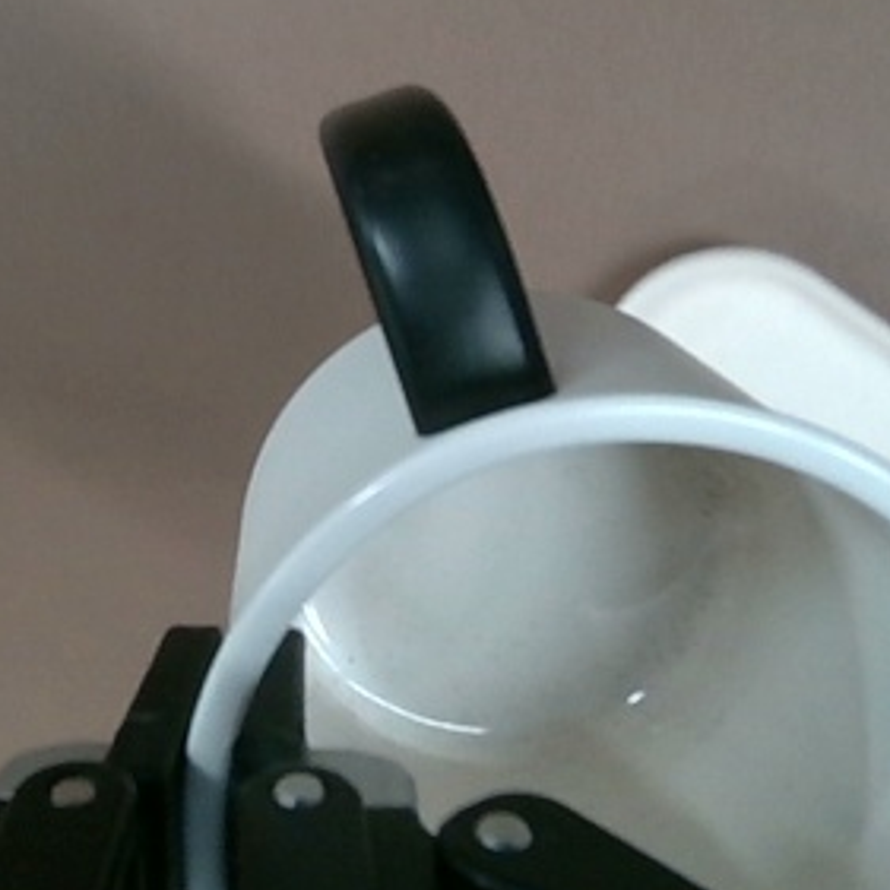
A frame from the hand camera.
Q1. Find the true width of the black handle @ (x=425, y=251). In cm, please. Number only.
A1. 1.5

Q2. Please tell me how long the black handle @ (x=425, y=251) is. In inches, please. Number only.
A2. 1.5

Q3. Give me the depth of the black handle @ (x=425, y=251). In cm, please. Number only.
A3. 12.9

